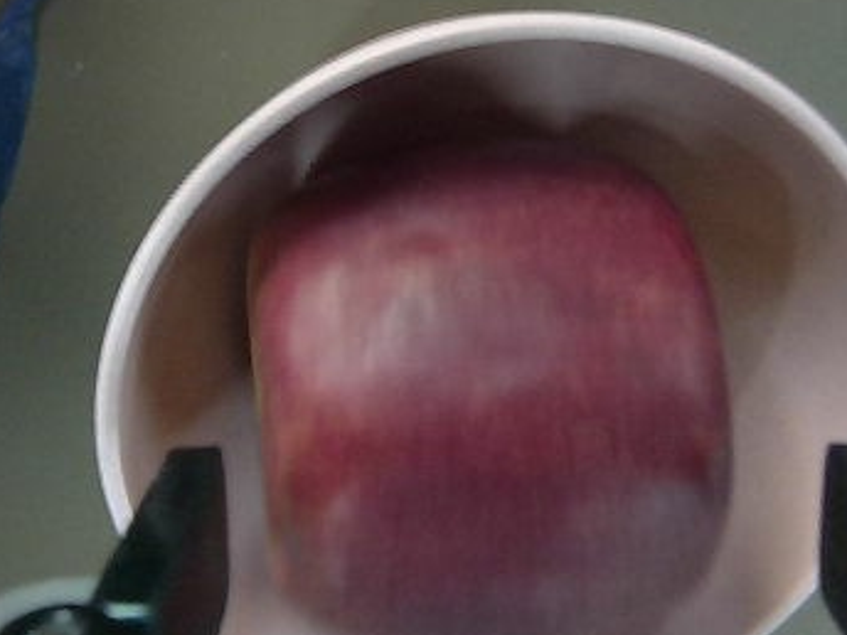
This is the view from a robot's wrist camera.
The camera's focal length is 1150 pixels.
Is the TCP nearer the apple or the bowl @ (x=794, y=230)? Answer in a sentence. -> Of the apple and the bowl @ (x=794, y=230), the manipulator's fingertips sit nearer to the apple.
